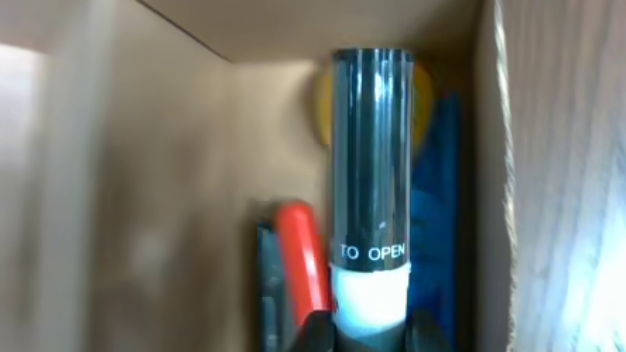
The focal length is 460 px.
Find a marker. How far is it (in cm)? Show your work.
Position in the image: (373, 71)
Opposite edges: (333, 236), (407, 238)
Apparent size = √((407 − 333)² + (238 − 236)²) = 74 px
Real size ≈ 1.3 cm
Depth = focal length × real size / apparent size = 460 × 1.3 / 74 = 8.1 cm
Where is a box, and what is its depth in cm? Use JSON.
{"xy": [184, 43], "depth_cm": 20.6}
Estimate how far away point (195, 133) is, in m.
0.218
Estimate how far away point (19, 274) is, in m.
0.270
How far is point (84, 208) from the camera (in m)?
0.155
